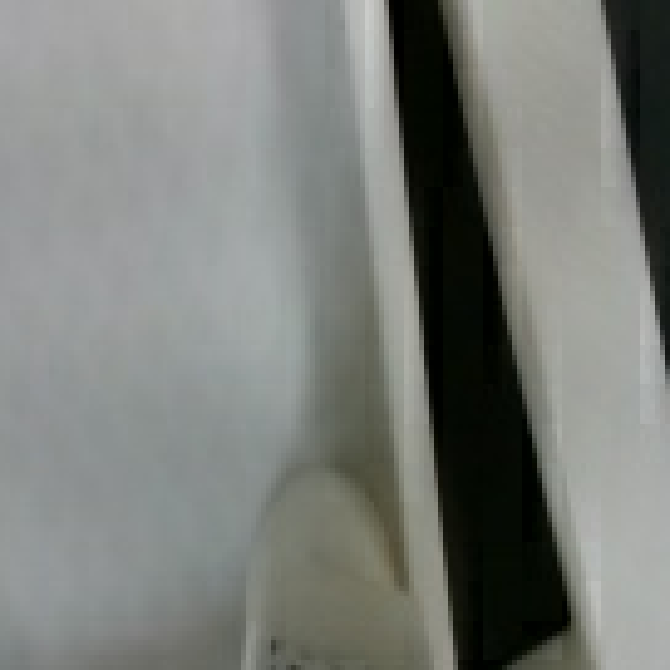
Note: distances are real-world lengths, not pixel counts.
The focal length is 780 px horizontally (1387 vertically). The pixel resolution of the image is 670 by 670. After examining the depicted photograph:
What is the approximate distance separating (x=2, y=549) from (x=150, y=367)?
4.3 centimetres

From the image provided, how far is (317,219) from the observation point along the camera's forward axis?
0.162m

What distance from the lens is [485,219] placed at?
165 millimetres

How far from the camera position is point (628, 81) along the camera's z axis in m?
0.162

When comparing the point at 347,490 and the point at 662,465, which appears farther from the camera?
the point at 347,490

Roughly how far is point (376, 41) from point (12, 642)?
112mm

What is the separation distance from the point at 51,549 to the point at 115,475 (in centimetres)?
1.8

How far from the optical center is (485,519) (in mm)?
176

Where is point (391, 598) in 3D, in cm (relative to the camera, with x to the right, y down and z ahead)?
(1.1, 2.8, 14.7)

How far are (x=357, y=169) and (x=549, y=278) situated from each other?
4.1 centimetres

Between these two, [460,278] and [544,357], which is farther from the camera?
[460,278]

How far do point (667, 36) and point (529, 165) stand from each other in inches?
1.73

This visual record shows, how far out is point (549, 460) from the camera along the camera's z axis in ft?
0.496

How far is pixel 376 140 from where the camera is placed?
0.498 ft

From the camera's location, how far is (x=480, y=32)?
13.5 cm

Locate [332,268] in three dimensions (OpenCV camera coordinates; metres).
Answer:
(-0.001, -0.008, 0.163)

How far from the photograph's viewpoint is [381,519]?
0.169 meters

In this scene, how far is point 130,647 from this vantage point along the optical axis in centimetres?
17.7

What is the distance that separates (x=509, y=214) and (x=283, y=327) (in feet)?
0.165

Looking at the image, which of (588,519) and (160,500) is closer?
(588,519)

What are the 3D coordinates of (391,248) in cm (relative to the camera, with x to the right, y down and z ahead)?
(1.1, -1.0, 15.5)
